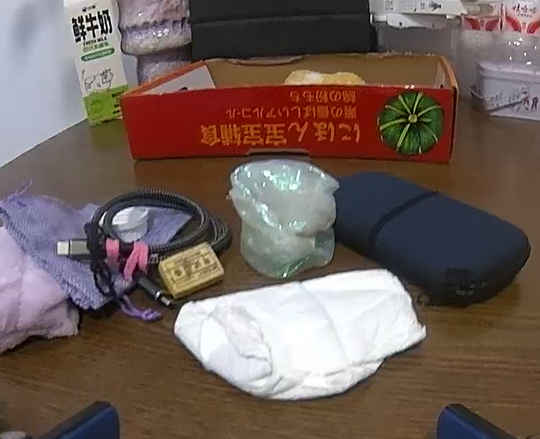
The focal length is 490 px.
Q1. Give the range difference of point (31,126) relative to point (20,331). I need it in cm.
A1. 72.0 centimetres

Q2. Give the range difference of point (118,151) relative to point (172,372). I need it in cm.
A2. 34.2 centimetres

Q3. Give the range difference of point (297,236) relative to point (535,333). I need it in cm.
A3. 4.8 centimetres

Q4. I'd like the distance from the camera to point (294,175). I need it in cm.
A4. 26.6 centimetres

Q5. I want to know how far point (118,151) is from point (20,331). I need it in cm.
A5. 35.5 centimetres

Q6. Please estimate how far point (31,126) lies from point (172,372). I need it in cm.
A6. 91.6 centimetres

